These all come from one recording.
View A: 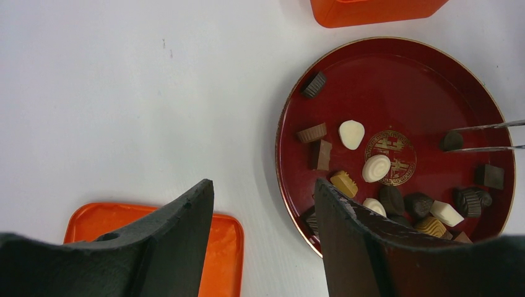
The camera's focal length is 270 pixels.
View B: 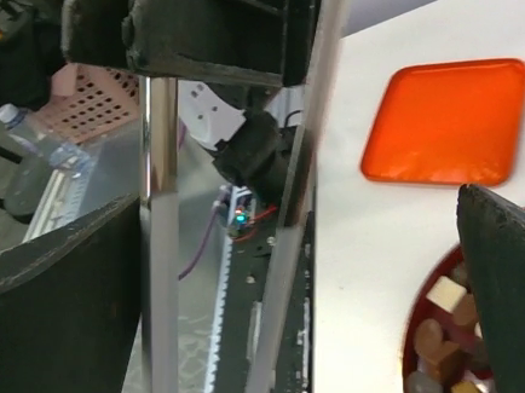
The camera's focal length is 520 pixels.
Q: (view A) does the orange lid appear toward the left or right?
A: Left
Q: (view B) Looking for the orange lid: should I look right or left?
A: Right
